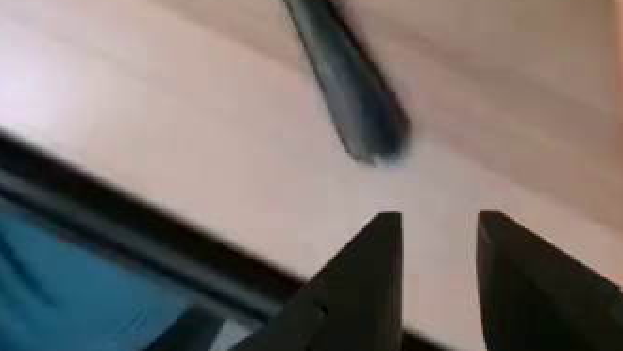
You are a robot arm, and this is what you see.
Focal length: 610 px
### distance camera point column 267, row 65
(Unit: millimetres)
Somewhere near 158 mm.

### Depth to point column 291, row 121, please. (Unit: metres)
About 0.167 m.

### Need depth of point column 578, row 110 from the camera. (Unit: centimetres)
That's 13.7 cm.

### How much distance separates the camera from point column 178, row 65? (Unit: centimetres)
Close to 16.7 cm.

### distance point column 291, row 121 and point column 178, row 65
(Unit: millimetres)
It's about 34 mm.

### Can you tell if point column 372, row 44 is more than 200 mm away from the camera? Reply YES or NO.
NO

